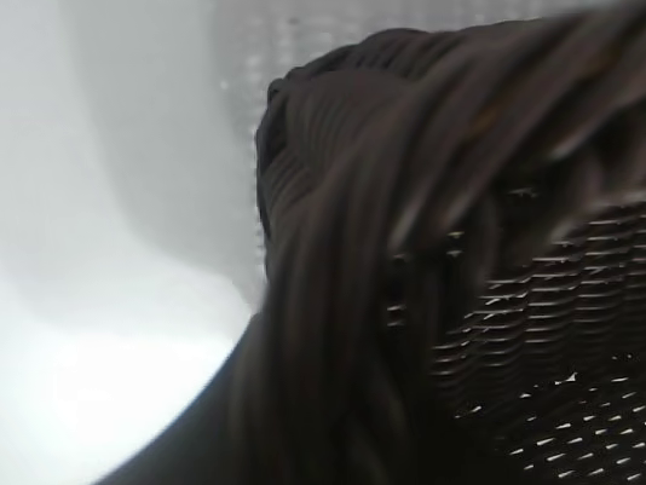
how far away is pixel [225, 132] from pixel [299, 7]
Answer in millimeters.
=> About 45 millimeters, straight-line.
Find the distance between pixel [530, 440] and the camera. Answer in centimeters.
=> That's 22.2 centimeters.
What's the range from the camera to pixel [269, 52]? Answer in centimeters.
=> About 19.1 centimeters.
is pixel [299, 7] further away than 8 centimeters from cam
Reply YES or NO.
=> YES
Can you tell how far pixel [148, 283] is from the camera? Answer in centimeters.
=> 21.9 centimeters or so.
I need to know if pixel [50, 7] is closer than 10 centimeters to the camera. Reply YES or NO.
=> NO
